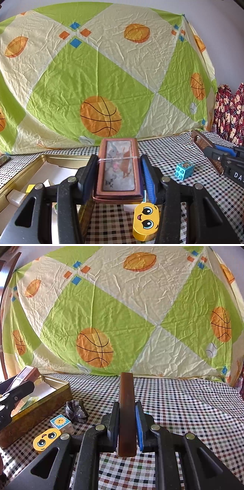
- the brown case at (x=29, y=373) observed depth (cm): 13
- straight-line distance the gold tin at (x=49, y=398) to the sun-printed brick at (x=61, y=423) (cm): 9
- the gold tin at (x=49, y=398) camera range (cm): 24
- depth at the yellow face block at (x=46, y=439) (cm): 13
